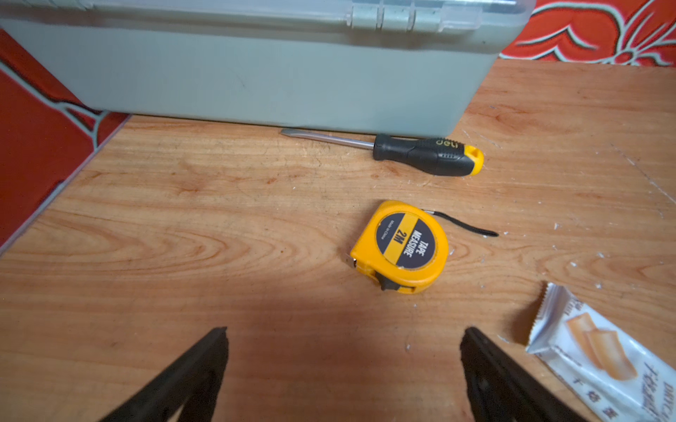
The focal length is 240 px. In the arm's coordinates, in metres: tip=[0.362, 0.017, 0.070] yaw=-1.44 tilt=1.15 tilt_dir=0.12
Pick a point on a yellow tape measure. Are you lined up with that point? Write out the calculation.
Yellow tape measure: at (400, 251)
Where the gripper would land, going straight down: (338, 359)
Offset right in the picture ≈ 0.041 m
Offset up in the picture ≈ 0.056 m
Picture right, in the arm's axes = (cos(yaw), sin(yaw)) = (cos(-1.44), sin(-1.44)) = (0.130, -0.991)
Picture up, in the arm's axes = (-sin(yaw), cos(yaw)) = (0.991, 0.130)
Move = offset right · picture right + offset up · picture up = 0.041 · (0.130, -0.991) + 0.056 · (0.991, 0.130) = (0.061, -0.033) m
Goal = tip + move = (0.362, 0.017) + (0.061, -0.033) = (0.423, -0.016) m
Distance to move = √(0.061² + (-0.033)²) = 0.069 m
Lined up (within 0.02 m)? 0.069 ≥ 0.02, so no
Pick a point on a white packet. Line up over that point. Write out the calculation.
White packet: at (583, 366)
Where the gripper would land, going straight down: (338, 359)
Offset right in the picture ≈ 0.136 m
Offset up in the picture ≈ -0.005 m
Picture right, in the arm's axes = (cos(yaw), sin(yaw)) = (cos(-1.44), sin(-1.44)) = (0.130, -0.991)
Picture up, in the arm's axes = (-sin(yaw), cos(yaw)) = (0.991, 0.130)
Move = offset right · picture right + offset up · picture up = 0.136 · (0.130, -0.991) + (-0.005) · (0.991, 0.130) = (0.013, -0.135) m
Goal = tip + move = (0.362, 0.017) + (0.013, -0.135) = (0.375, -0.118) m
Distance to move = √(0.013² + (-0.135)²) = 0.136 m
Lined up before the move (within 0.02 m)? 0.136 ≥ 0.02, so no
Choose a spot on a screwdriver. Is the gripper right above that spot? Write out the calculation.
Screwdriver: at (437, 155)
Where the gripper would land, going straight down: (338, 359)
Offset right in the picture ≈ 0.086 m
Offset up in the picture ≈ 0.142 m
Picture right, in the arm's axes = (cos(yaw), sin(yaw)) = (cos(-1.44), sin(-1.44)) = (0.130, -0.991)
Picture up, in the arm's axes = (-sin(yaw), cos(yaw)) = (0.991, 0.130)
Move = offset right · picture right + offset up · picture up = 0.086 · (0.130, -0.991) + 0.142 · (0.991, 0.130) = (0.152, -0.067) m
Goal = tip + move = (0.362, 0.017) + (0.152, -0.067) = (0.514, -0.050) m
Distance to move = √(0.152² + (-0.067)²) = 0.166 m
Lined up (within 0.02 m)? 0.166 ≥ 0.02, so no
